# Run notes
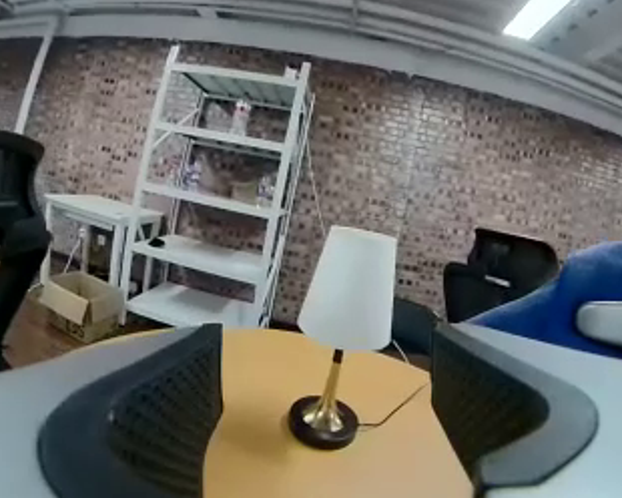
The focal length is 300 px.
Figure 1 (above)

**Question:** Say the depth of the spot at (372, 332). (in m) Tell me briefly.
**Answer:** I'd estimate 0.47 m.

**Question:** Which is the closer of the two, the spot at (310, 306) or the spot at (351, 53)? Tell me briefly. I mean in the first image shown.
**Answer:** It's the spot at (310, 306).

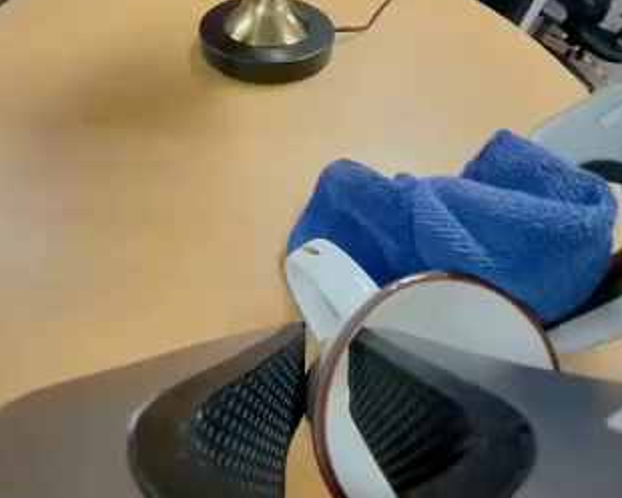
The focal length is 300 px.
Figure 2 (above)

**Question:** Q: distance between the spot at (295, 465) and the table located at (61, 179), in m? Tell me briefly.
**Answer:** Around 0.24 m, point to point.

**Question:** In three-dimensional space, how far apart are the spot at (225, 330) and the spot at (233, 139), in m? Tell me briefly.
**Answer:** roughly 0.13 m

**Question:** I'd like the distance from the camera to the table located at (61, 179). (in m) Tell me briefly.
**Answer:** Somewhere near 0.18 m.

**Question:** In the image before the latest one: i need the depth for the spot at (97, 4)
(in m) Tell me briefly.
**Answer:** 1.94 m.

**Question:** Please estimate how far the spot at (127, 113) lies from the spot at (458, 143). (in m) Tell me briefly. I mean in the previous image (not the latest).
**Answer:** Just about 3.08 m.

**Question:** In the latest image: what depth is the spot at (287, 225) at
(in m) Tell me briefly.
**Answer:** 0.19 m, roughly.

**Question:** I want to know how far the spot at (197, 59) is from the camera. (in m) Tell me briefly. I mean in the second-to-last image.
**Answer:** Estimated at 2.35 m.

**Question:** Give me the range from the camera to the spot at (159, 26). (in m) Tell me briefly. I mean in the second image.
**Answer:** The depth is 0.25 m.

